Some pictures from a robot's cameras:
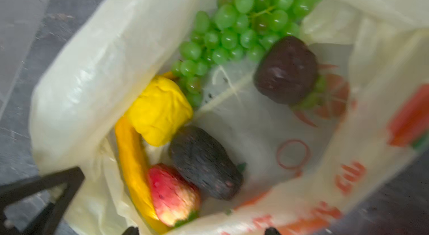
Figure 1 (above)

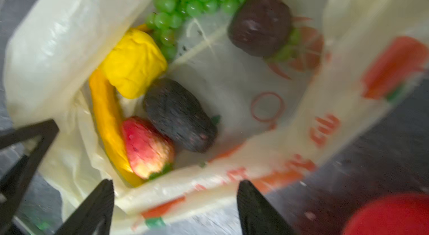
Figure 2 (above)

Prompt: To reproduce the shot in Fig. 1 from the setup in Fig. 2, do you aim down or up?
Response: Up.

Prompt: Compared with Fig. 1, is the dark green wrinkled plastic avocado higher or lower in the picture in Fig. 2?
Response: Higher.

